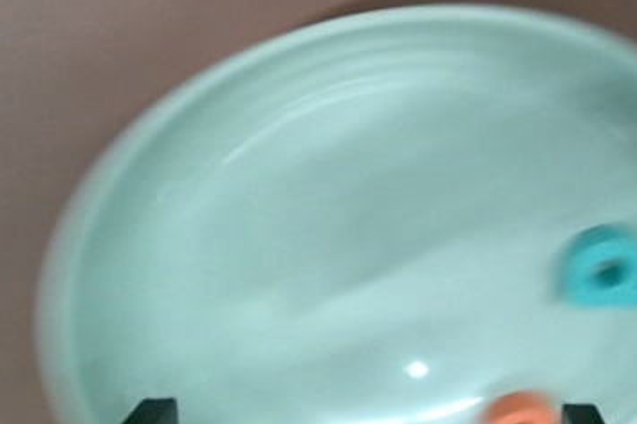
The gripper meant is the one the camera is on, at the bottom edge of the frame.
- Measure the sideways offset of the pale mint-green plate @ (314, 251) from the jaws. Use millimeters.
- left: 19mm
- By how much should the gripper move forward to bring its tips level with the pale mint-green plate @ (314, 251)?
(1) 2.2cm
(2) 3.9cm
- (2)
